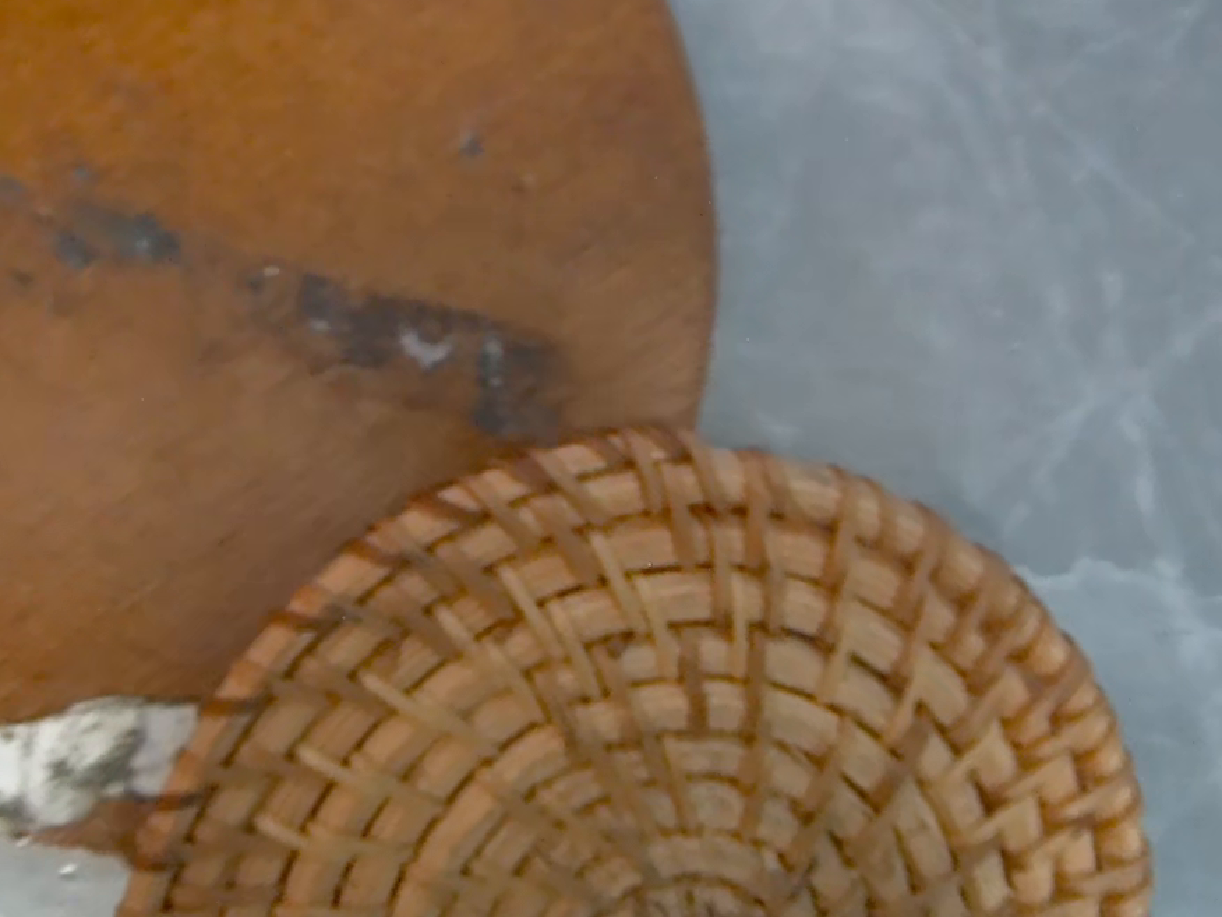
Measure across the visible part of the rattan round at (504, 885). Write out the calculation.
True size: about 9.6 cm
Edges: (129, 885), (1150, 885)
Apparent size = 1150 - 129 = 1021 px
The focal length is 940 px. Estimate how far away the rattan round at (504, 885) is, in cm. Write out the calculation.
Depth = focal length * true size / apparent size = 940 * 9.6 / 1021 = 8.8 cm
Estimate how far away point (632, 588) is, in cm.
8.5
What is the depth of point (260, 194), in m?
0.09
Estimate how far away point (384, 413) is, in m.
0.09
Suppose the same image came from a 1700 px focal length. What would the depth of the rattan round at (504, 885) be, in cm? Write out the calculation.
Depth = focal length * true size / apparent size = 1700 * 9.6 / 1021 = 16.0 cm
